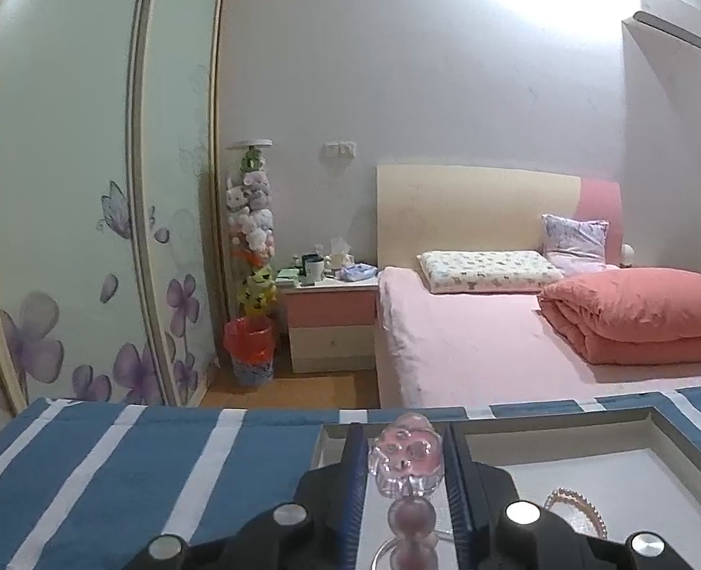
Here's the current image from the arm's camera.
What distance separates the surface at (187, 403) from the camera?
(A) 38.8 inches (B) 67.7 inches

(B) 67.7 inches

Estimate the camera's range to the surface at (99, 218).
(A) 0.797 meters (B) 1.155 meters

(B) 1.155 meters

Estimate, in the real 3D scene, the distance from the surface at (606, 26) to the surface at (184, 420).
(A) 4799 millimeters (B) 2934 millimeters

(B) 2934 millimeters

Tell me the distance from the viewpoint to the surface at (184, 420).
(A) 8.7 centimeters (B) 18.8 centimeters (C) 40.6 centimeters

(C) 40.6 centimeters

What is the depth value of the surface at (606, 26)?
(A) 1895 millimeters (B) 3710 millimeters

(A) 1895 millimeters

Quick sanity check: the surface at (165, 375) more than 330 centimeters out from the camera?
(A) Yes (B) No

(B) No

